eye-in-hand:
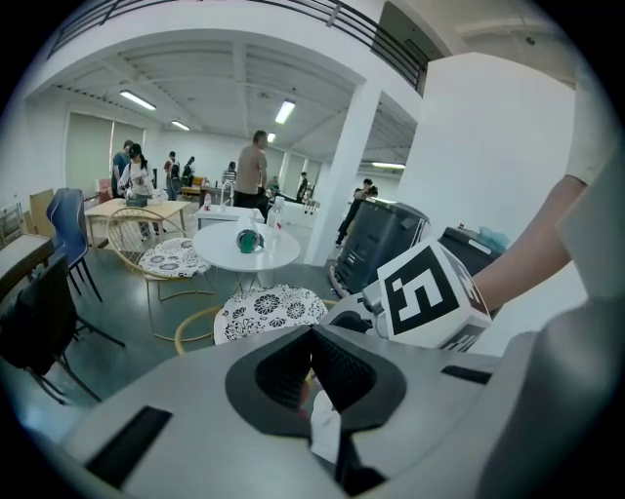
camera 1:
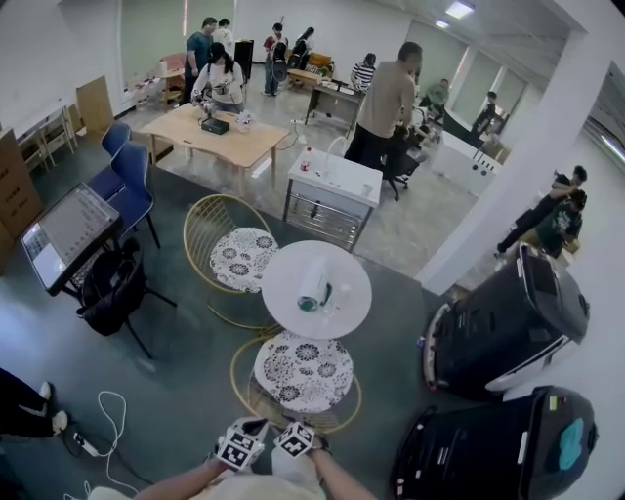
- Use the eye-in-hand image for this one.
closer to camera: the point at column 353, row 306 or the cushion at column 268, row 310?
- The point at column 353, row 306
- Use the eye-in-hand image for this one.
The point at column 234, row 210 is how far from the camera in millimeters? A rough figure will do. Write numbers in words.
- One thousand four hundred ninety-seven millimetres
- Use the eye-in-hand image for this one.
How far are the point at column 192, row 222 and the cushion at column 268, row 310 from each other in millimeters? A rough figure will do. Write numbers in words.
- Three thousand three hundred thirty-two millimetres
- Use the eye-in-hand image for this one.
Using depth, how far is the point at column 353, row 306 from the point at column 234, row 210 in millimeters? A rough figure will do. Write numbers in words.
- One thousand six hundred eighty-seven millimetres
